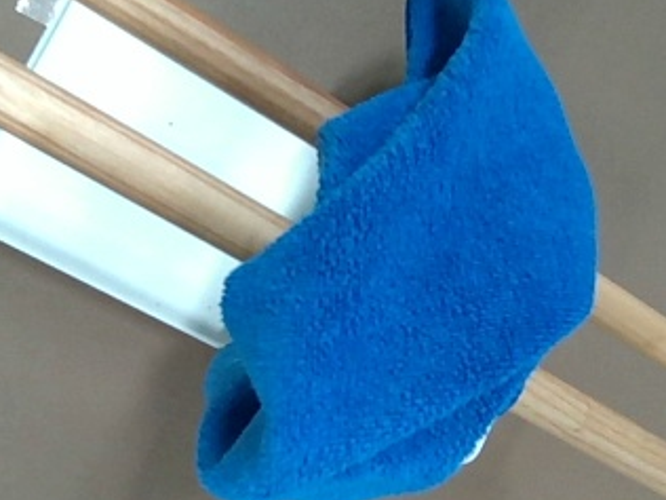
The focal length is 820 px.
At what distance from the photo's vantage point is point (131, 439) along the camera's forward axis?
1.038ft

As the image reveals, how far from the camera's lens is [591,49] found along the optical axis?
38.3 cm

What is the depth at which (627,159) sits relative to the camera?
392 millimetres

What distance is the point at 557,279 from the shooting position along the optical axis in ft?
0.64

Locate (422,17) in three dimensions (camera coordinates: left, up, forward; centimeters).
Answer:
(-2.6, 6.9, 24.6)

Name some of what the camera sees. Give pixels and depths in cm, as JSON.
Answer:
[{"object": "towel", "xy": [412, 283], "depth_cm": 18.2}]

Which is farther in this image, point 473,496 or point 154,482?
point 473,496

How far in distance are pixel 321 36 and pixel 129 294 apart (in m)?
0.13

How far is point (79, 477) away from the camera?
31.0cm

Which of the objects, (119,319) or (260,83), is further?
(119,319)

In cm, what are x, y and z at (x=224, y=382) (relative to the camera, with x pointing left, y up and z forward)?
(3.0, -3.6, 22.3)

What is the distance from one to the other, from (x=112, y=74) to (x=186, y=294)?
0.09 m

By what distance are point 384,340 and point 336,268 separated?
1.9 cm

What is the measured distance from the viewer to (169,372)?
0.32m

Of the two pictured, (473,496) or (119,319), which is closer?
(119,319)

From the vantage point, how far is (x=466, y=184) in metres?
0.20

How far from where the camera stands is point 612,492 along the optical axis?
39.5 centimetres
